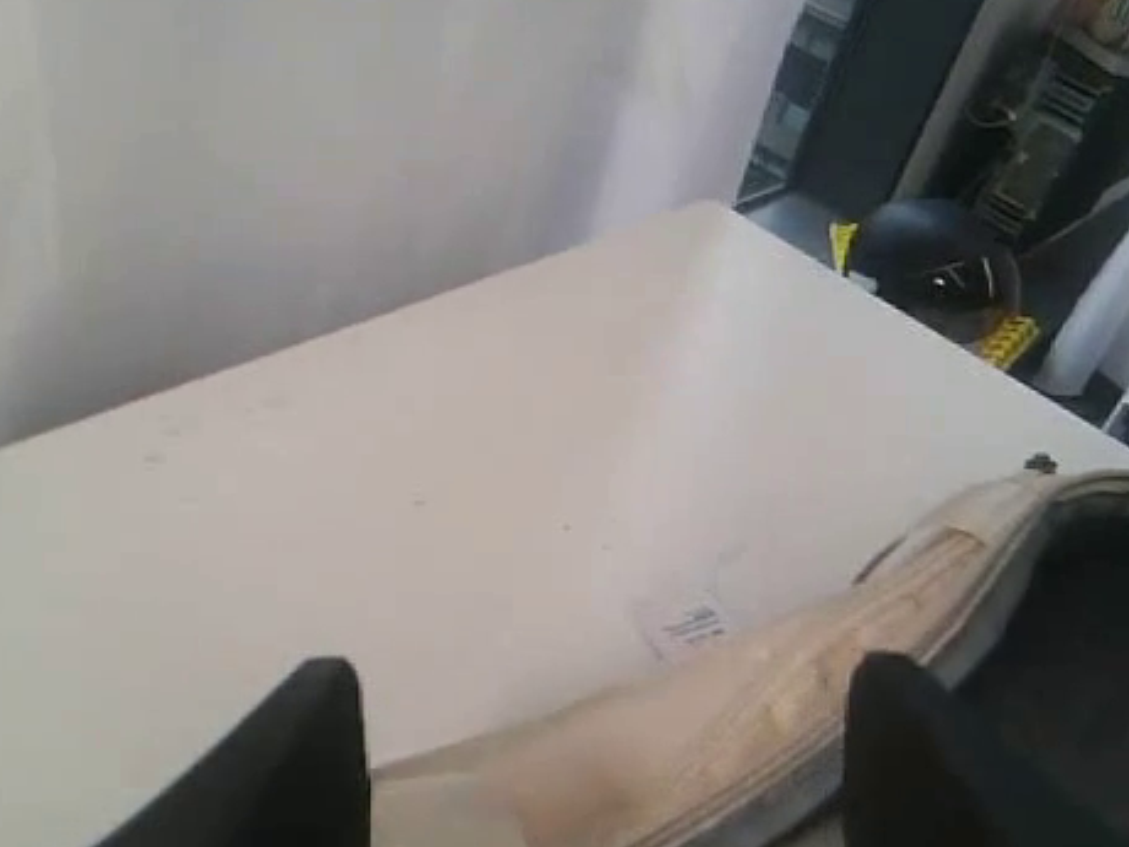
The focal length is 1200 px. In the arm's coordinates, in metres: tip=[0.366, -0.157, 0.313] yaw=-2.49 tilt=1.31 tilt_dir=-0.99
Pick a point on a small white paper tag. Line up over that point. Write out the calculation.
Small white paper tag: pixel (683, 624)
Where the gripper would land: below the picture
Error right in the picture ≈ 0.113 m
Error up in the picture ≈ 0.315 m
Picture right, in the arm's axes = (cos(yaw), sin(yaw)) = (cos(-2.49), sin(-2.49)) = (-0.795, -0.606)
Picture up, in the arm's axes = (-sin(yaw), cos(yaw)) = (0.606, -0.795)
Move = error right · picture right + error up · picture up = 0.113 · (-0.795, -0.606) + 0.315 · (0.606, -0.795) = (0.101, -0.319) m
New position = tip + move = (0.366, -0.157) + (0.101, -0.319) = (0.467, -0.476) m
Length of the move = √(0.101² + (-0.319)²) = 0.335 m
Lined up before moving (within 0.02 m)? 0.335 ≥ 0.02, so no
